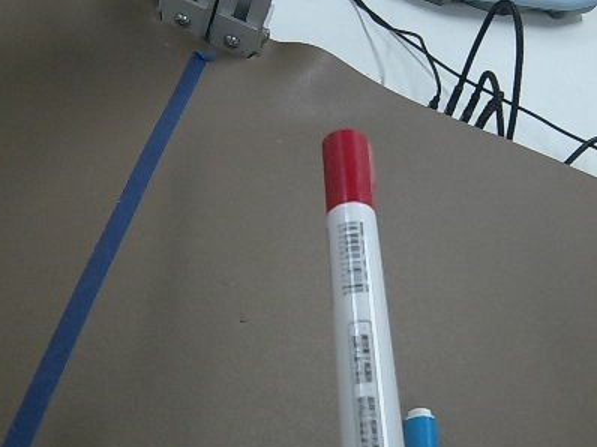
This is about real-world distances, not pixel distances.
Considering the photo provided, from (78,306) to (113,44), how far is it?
7.03 inches

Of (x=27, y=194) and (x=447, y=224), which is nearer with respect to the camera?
(x=27, y=194)

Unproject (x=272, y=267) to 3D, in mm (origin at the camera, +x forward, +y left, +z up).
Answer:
(370, 14, -23)

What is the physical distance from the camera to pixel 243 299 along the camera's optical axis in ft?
1.161

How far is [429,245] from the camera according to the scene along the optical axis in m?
0.415

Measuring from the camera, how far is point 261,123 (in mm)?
428

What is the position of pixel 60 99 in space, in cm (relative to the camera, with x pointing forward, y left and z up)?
(38.9, 13.0, 6.8)

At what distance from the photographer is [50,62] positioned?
40.3 centimetres

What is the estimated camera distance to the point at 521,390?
375 millimetres

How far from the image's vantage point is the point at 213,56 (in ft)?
1.453

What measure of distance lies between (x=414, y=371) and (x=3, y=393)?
0.636 feet

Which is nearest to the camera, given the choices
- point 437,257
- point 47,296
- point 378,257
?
point 378,257

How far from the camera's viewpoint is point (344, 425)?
165 mm

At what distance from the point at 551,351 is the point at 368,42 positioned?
39.6 cm

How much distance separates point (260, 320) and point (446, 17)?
0.532 metres

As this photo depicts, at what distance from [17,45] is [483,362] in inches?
12.42

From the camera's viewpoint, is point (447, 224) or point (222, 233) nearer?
point (222, 233)

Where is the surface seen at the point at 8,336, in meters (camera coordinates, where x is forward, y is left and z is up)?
(0.306, 0.124, -0.049)

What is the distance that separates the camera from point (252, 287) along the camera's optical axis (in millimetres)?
359

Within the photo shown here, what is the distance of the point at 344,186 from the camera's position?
19.8 cm

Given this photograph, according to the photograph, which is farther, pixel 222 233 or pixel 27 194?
pixel 222 233

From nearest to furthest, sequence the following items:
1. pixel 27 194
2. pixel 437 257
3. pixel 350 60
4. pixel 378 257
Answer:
pixel 378 257
pixel 27 194
pixel 437 257
pixel 350 60

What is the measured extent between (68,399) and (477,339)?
216 mm
